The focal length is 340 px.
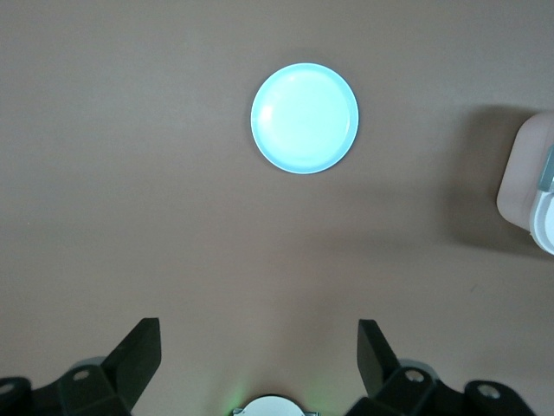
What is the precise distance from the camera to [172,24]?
0.572 m

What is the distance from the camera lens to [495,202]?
61.3 centimetres

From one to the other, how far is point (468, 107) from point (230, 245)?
1.630 ft

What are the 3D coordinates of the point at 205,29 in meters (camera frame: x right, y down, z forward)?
(-0.127, -0.313, 0.572)

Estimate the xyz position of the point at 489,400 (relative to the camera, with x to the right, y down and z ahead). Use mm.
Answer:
(58, 53, 93)

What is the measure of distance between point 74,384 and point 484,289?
723 mm

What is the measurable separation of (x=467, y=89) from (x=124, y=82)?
1.976 feet

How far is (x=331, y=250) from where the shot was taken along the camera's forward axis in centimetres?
64.4

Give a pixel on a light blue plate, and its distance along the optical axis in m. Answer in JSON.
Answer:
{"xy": [304, 119], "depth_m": 0.590}

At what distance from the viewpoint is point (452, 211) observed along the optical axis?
0.620 meters

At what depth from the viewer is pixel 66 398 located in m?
0.095

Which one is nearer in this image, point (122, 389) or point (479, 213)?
point (122, 389)

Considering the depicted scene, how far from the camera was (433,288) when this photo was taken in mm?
652

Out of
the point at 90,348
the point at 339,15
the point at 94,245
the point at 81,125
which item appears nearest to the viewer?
the point at 339,15

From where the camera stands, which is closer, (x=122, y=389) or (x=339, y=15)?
(x=122, y=389)

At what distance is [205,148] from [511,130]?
1.788 ft

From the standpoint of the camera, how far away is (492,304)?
0.654 m

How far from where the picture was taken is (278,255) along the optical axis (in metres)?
0.651
